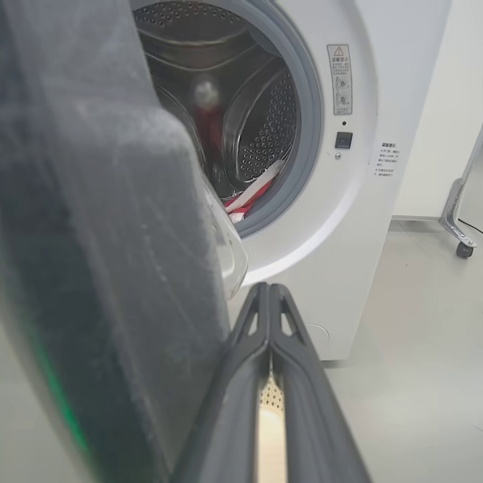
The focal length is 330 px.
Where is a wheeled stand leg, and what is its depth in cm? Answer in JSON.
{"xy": [467, 245], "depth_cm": 101.9}
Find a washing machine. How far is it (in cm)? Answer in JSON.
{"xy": [320, 76], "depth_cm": 36.6}
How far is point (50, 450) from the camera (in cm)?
46.7
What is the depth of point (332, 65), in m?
0.360
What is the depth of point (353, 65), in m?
0.360
